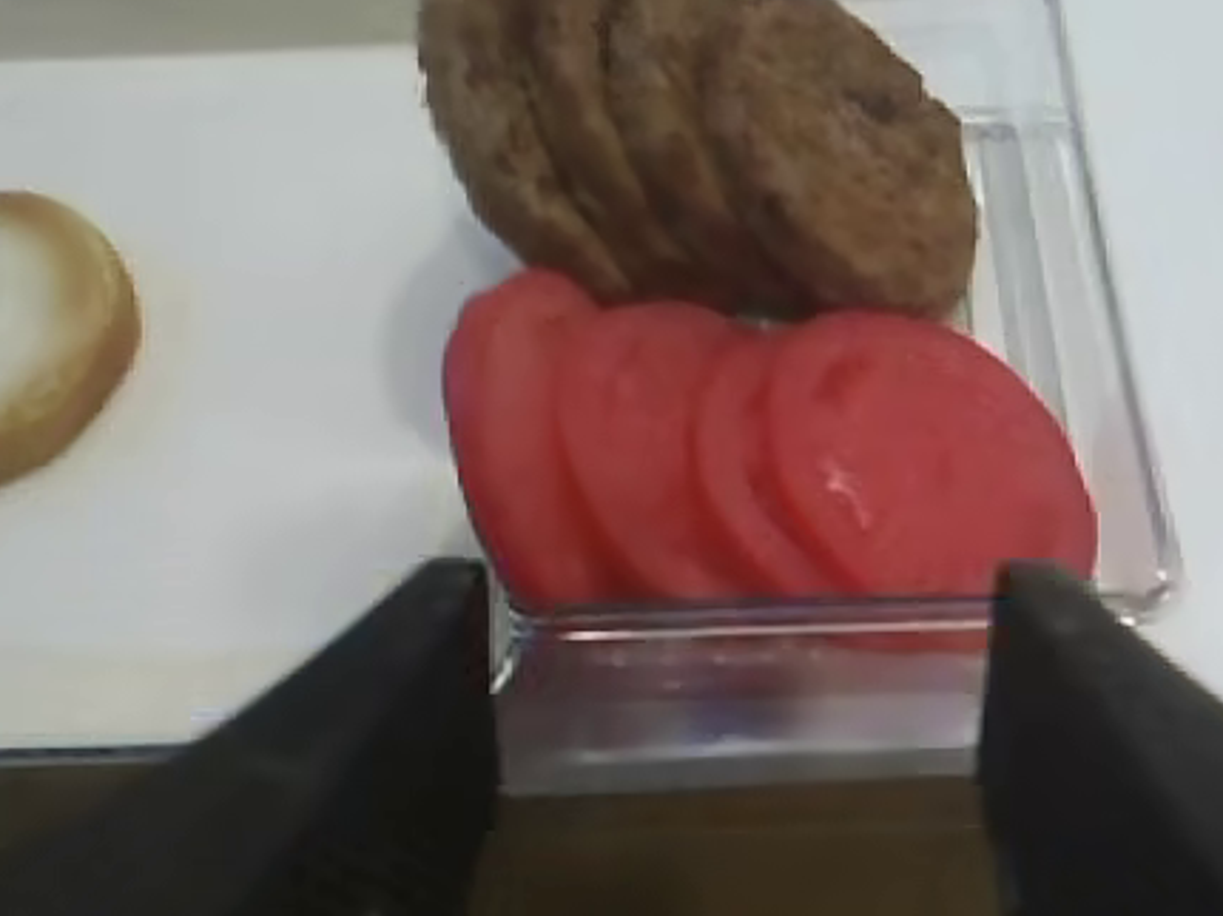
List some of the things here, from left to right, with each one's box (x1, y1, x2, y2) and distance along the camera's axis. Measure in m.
- red tomato slice: [444, 270, 614, 609]; 0.278 m
- red tomato slice: [557, 302, 745, 600]; 0.300 m
- red tomato slice: [694, 333, 845, 597]; 0.291 m
- red tomato slice: [765, 313, 1098, 595]; 0.306 m

